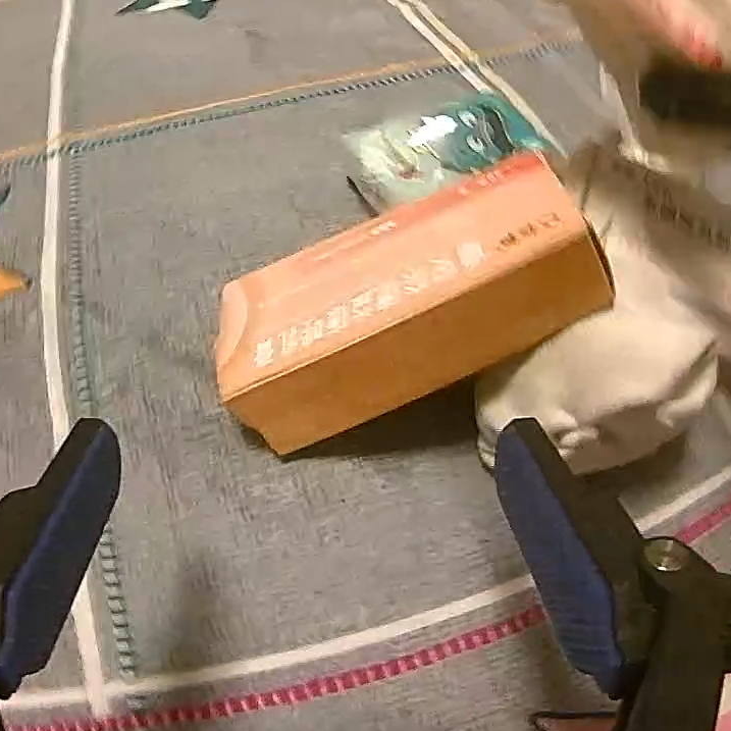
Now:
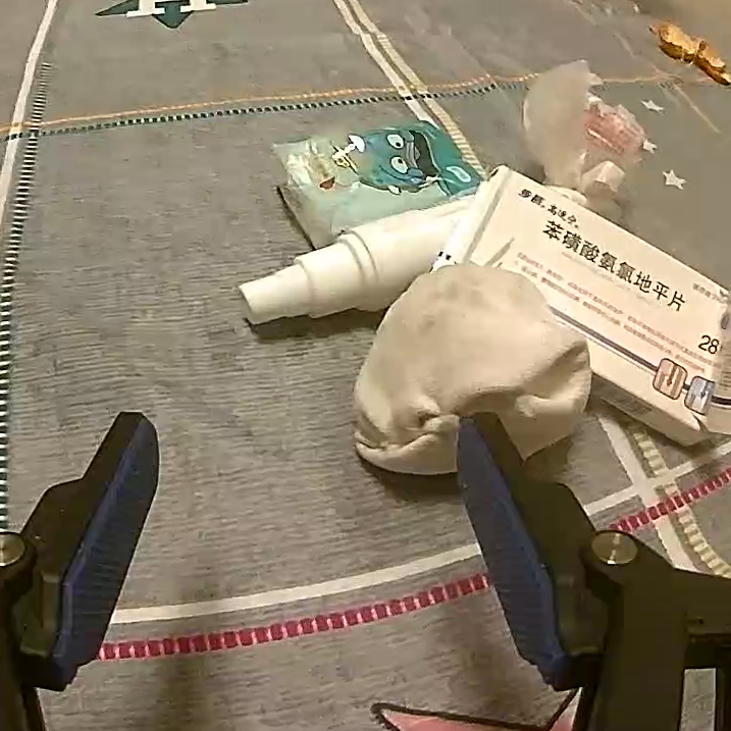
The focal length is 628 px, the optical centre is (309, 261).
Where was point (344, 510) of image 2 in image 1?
[477, 521]
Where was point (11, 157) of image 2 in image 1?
[54, 177]
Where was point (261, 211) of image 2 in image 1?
[337, 208]
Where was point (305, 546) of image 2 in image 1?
[442, 565]
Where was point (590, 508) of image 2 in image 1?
[711, 484]
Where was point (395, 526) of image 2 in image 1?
hidden
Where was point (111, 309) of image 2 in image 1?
[194, 333]
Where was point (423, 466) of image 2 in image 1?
hidden
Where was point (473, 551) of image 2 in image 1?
hidden
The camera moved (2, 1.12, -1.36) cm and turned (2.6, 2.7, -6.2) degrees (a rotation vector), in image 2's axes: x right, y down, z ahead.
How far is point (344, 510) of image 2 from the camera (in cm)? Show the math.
Same point in image 1: (477, 521)
Lens distortion: too large to triangulate
Depth ≈ 17.0 cm
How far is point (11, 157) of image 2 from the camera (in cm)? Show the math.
Same point in image 1: (54, 177)
Lens distortion: too large to triangulate
Depth ≈ 27.6 cm
